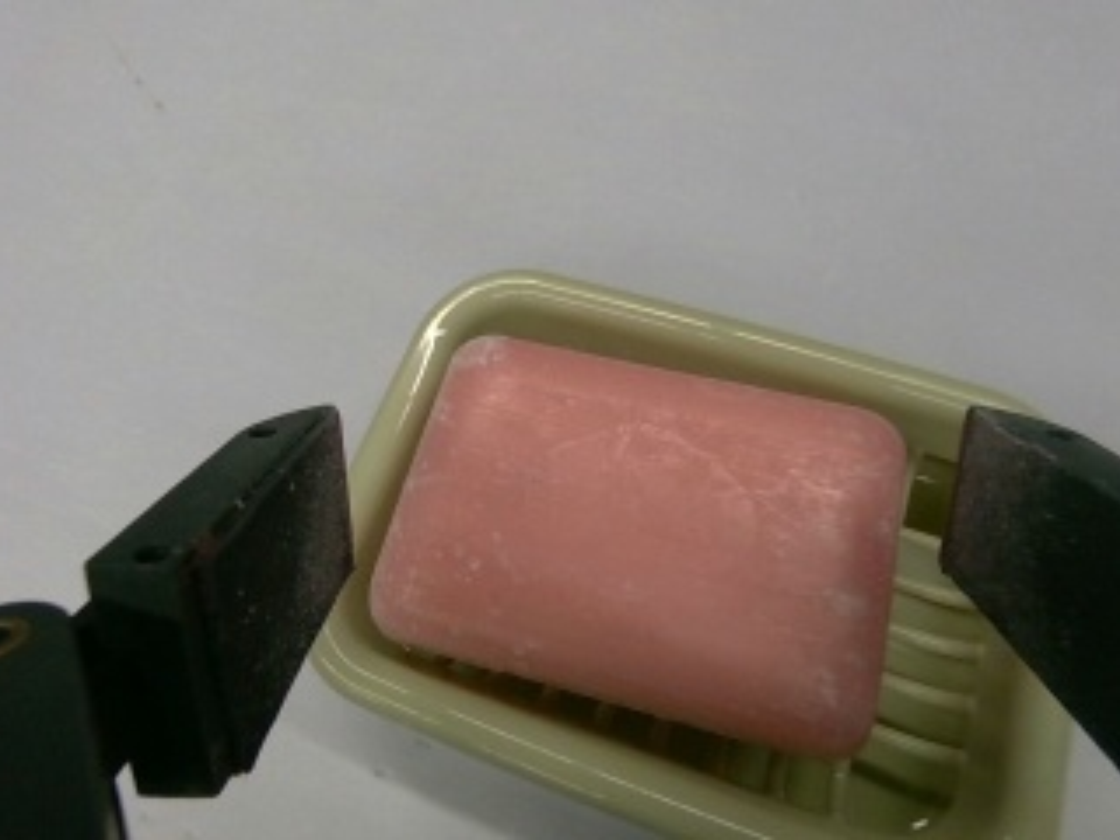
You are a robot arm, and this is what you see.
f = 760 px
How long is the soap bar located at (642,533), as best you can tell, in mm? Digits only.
75

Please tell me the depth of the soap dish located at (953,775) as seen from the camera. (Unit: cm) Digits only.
11.8

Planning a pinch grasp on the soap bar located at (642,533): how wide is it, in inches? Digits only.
2.0

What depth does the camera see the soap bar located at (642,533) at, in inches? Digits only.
4.5

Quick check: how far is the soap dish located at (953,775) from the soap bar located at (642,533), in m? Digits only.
0.062

